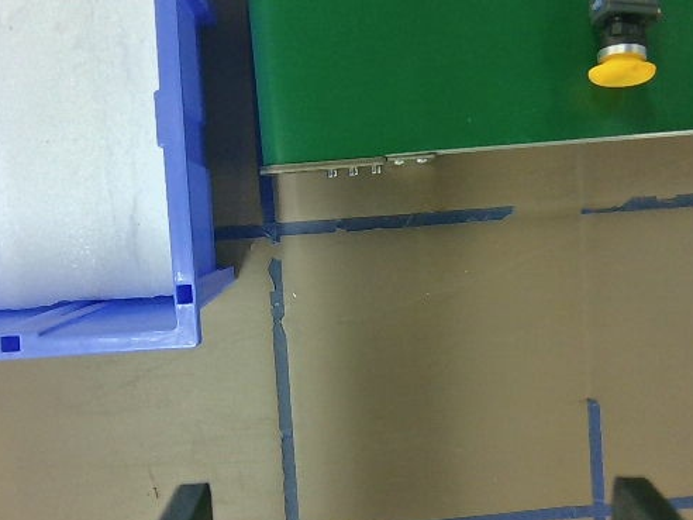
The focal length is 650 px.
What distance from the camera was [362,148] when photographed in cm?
41.9

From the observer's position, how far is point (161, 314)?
0.40 meters

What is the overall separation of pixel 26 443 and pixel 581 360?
0.43m

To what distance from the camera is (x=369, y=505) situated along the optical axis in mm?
504

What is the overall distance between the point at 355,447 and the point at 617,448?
0.20 m

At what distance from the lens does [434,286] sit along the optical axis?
0.50 m

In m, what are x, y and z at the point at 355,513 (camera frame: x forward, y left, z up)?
(0.505, -0.007, -0.196)

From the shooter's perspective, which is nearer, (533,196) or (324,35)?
(324,35)

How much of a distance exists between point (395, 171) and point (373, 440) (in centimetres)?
20.7

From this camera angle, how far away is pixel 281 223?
0.49 m

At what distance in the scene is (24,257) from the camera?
453 millimetres

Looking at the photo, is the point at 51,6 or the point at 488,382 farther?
the point at 488,382

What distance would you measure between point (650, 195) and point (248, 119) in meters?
0.31

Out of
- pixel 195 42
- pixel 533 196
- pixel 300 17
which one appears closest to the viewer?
pixel 300 17

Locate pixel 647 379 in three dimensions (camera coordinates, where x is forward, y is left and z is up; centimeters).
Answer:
(50.4, -23.5, -9.4)

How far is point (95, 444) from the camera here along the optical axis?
1.631 feet

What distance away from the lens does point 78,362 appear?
493 millimetres

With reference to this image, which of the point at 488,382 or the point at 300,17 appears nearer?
the point at 300,17

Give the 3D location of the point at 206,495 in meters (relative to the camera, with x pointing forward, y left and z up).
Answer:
(0.144, 0.031, -0.052)

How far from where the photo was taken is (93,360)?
0.49 metres

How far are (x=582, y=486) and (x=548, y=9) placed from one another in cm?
35.6

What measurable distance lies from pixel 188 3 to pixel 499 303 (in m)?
0.30

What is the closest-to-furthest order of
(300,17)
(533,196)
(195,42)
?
(300,17) → (195,42) → (533,196)
